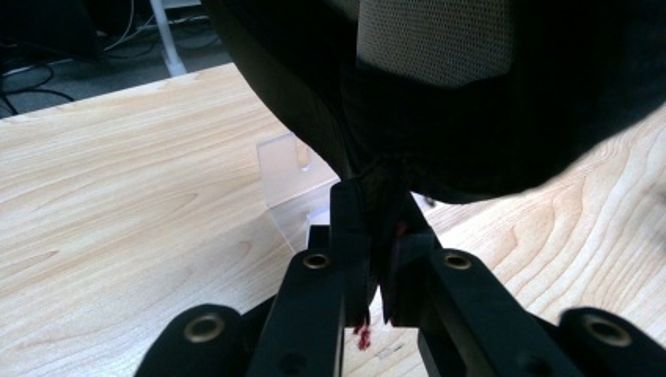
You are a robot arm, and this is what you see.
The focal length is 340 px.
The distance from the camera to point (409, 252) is 79 mm.
